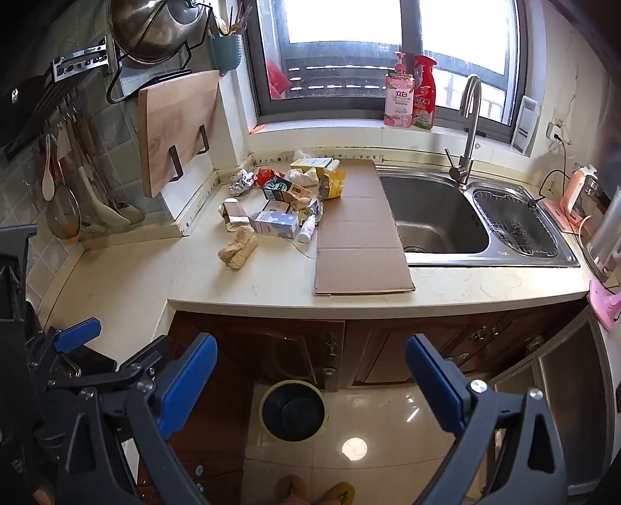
the spot at (154, 234) farther than the spot at (227, 267) by (millimeters): 77
Euclidean the spot at (287, 284)–the spot at (227, 267) (millimeters): 132
depth at the spot at (380, 291) (millimeters): 371
camera depth of the spot at (326, 267) (millimeters): 414
dist the spot at (193, 444) to the spot at (326, 267) (millimeters): 559
distance from camera to the spot at (273, 349) (millimeters): 560
